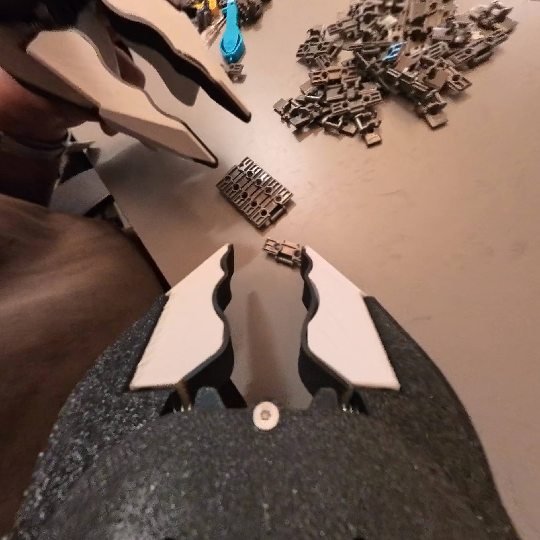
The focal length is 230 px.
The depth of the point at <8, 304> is 13.3 centimetres.
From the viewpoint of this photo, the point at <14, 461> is 9.8 centimetres away.
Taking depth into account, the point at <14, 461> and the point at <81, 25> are 23.4 centimetres apart.
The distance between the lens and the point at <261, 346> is 16.2 centimetres.
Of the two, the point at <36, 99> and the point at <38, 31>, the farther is the point at <36, 99>.
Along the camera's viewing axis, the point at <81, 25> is 14.0 centimetres out.
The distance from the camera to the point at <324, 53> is 20.0 centimetres.
